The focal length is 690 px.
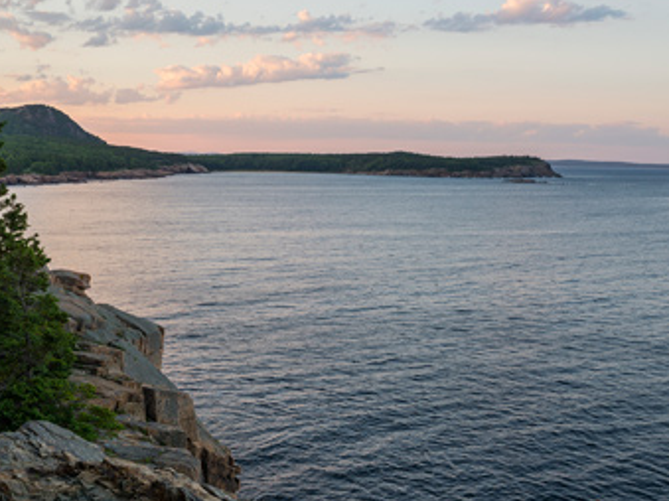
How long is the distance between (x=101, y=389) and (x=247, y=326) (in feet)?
89.1

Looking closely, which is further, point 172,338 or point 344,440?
point 172,338

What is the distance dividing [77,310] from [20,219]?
10.9 meters

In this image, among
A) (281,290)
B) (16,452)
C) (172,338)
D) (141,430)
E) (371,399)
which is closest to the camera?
(16,452)

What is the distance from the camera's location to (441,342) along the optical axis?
56554 mm

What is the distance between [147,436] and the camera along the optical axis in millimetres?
29932

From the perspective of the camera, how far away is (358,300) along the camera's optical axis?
71622 millimetres

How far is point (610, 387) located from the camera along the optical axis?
4654 cm

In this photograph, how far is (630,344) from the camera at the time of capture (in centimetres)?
5667

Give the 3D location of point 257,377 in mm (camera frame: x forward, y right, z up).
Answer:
(47688, -5418, -8762)

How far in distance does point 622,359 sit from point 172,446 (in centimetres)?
3567

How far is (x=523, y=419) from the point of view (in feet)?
135

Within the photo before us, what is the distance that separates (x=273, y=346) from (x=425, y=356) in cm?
1173

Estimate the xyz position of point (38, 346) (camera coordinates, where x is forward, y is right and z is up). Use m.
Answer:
(28.38, -12.62, -4.09)

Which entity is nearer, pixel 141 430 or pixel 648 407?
pixel 141 430

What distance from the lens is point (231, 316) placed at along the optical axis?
64.0 meters

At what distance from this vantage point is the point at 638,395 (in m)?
45.0

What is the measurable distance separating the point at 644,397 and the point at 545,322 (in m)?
19.0

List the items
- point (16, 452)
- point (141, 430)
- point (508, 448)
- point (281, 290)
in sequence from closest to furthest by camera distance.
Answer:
1. point (16, 452)
2. point (141, 430)
3. point (508, 448)
4. point (281, 290)

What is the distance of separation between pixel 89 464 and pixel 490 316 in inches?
1999

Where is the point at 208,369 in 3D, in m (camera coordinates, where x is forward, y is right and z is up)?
(49.42, -9.20, -8.60)

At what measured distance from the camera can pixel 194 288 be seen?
2967 inches

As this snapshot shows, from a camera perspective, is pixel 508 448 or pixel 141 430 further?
pixel 508 448
